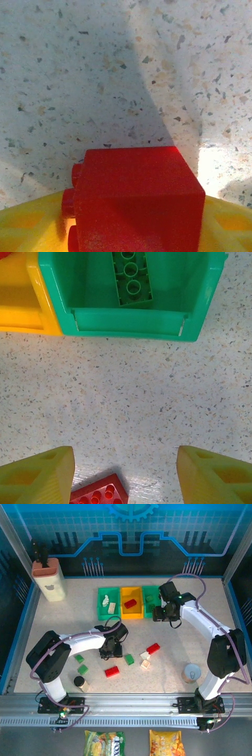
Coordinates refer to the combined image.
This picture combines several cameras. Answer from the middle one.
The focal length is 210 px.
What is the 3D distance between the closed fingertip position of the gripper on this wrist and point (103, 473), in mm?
152

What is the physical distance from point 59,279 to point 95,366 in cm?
9.5

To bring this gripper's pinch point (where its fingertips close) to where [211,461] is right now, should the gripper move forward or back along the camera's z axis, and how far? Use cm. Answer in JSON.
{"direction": "back", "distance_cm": 2.0}

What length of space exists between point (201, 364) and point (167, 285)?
8.5 centimetres

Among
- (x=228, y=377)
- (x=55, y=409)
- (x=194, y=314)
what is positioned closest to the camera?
(x=194, y=314)

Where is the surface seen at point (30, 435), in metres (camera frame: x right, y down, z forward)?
(-0.110, 0.066, 0.232)

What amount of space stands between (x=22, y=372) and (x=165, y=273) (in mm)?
186

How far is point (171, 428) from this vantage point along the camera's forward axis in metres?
0.215

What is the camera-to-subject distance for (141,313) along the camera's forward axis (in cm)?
16.8

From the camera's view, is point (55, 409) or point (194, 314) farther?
point (55, 409)

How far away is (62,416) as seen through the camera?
0.227 meters

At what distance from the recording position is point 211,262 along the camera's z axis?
0.131 meters

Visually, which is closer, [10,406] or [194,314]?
[194,314]

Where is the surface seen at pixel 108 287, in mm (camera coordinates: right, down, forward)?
(-17, -92, 209)

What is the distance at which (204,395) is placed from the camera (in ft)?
0.689

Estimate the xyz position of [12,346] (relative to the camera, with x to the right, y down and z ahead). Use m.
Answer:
(-0.128, -0.036, 0.229)

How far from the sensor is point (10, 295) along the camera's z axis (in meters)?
0.220

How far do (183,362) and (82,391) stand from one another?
0.363ft

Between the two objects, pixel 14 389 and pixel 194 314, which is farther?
pixel 14 389

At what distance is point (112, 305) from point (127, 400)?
0.099 m

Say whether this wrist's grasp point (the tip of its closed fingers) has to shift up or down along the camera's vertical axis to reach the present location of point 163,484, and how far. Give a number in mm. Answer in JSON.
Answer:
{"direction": "down", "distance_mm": 79}

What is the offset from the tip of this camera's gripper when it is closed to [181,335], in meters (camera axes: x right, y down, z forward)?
(0.048, -0.072, 0.084)

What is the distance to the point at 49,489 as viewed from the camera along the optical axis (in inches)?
2.49

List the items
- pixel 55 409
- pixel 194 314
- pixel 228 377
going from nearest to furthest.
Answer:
pixel 194 314 < pixel 228 377 < pixel 55 409

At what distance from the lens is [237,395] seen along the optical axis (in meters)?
0.206

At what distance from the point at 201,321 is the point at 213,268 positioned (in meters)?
0.041

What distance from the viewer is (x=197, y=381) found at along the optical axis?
210mm
